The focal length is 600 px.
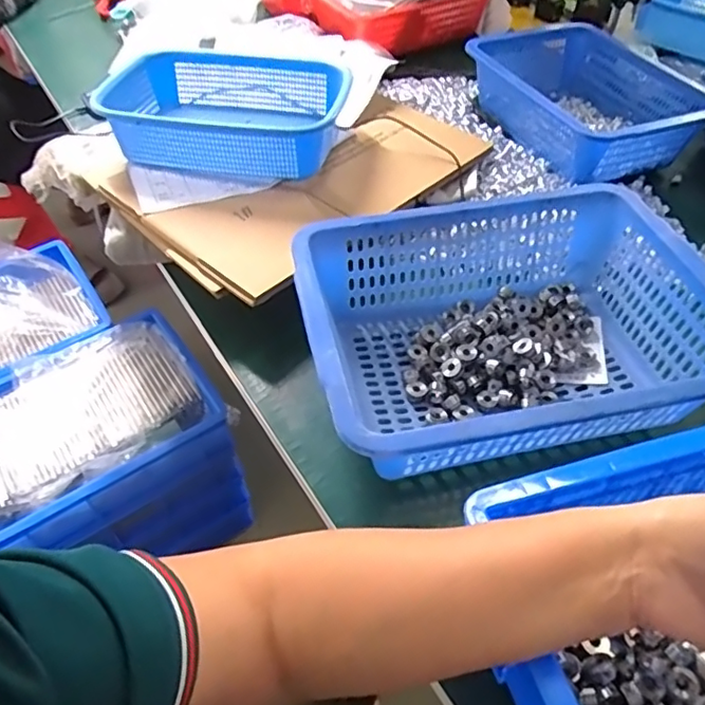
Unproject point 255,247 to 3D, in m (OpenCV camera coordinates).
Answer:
(-0.102, -0.109, 0.625)

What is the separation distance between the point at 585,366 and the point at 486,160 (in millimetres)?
342

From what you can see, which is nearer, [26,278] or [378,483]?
[378,483]

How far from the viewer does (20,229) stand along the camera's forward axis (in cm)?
186.6

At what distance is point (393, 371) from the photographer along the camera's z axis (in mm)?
609

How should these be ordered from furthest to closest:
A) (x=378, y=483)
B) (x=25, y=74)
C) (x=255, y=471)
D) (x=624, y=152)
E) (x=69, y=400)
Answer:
(x=25, y=74), (x=255, y=471), (x=69, y=400), (x=624, y=152), (x=378, y=483)

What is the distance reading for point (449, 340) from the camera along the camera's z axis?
60.4 centimetres

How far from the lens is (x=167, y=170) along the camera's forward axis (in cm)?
73.5

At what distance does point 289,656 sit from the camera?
0.32 m

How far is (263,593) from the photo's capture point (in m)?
0.32

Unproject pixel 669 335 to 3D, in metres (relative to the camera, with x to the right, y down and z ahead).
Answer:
(0.298, -0.016, 0.564)

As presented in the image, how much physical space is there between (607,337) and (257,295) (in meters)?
0.36

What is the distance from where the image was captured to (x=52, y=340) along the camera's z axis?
1.12m

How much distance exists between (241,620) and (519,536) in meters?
0.16

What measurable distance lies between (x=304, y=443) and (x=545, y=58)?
739 mm

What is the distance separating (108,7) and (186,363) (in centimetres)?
78.0

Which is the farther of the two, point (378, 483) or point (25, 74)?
point (25, 74)

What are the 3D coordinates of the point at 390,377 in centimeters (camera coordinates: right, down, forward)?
(3.8, 2.6, 60.3)

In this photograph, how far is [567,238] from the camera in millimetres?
645

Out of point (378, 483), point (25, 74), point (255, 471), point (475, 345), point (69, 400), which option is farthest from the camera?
point (25, 74)

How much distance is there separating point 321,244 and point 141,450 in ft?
1.76

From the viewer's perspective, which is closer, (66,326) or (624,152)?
(624,152)

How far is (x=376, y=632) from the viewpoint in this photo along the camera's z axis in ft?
1.03
